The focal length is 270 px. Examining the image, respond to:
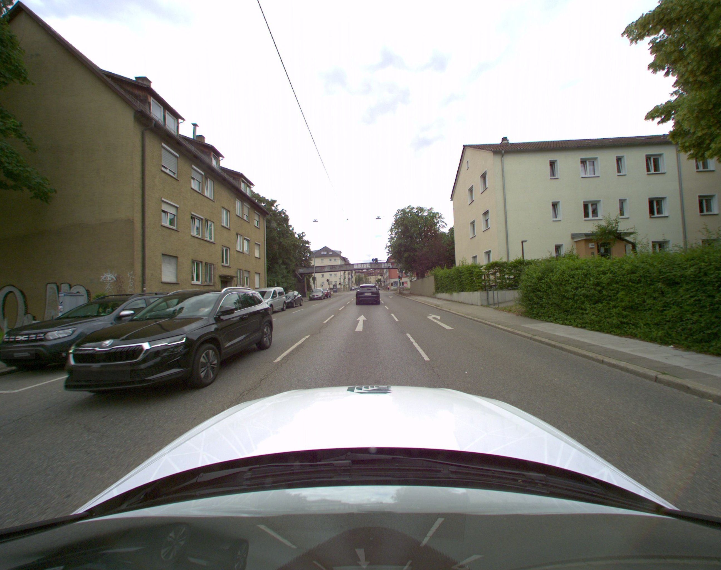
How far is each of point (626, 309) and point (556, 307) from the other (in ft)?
7.35

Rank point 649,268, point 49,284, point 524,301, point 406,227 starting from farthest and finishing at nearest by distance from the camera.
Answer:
point 406,227 → point 49,284 → point 524,301 → point 649,268

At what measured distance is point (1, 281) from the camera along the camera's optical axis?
1208cm

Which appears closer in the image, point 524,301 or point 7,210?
point 524,301

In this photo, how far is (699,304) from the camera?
4.84 meters

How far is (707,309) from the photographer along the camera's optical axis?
4.81 meters

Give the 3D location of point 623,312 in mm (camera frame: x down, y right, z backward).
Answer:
(683, 6242, -6527)

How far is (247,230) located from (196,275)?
8.02m

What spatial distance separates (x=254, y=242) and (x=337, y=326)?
58.8 feet

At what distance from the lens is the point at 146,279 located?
1269 cm

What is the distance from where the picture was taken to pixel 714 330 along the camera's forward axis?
4686 mm

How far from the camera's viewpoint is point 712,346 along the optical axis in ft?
15.8

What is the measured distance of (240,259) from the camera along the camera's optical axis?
2209cm

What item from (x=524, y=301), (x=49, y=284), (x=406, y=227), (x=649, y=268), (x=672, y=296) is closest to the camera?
(x=672, y=296)

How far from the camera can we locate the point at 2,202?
39.9 ft

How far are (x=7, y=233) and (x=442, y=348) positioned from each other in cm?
1917

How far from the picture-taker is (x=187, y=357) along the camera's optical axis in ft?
14.2

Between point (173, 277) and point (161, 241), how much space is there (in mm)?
2011

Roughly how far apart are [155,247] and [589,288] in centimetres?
1764

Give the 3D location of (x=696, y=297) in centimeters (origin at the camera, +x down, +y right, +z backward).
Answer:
(25, 587, -479)

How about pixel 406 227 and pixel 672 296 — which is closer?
pixel 672 296

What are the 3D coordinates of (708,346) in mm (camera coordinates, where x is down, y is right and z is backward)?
(1104, 6131, -4823)
